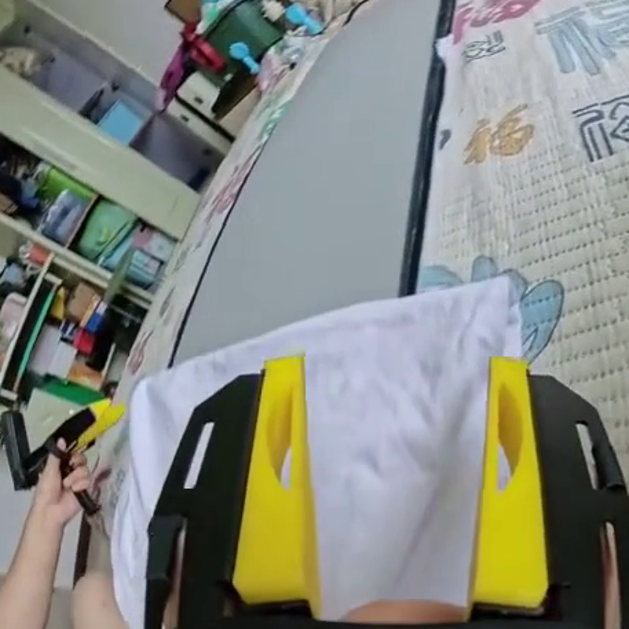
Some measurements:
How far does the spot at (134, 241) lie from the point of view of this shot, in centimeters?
296.4

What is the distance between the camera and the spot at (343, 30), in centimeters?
117.2

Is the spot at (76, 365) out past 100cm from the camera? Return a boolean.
true

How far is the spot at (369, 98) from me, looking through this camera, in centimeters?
59.6

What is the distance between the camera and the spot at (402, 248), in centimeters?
34.5

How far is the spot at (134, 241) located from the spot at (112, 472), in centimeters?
255.7

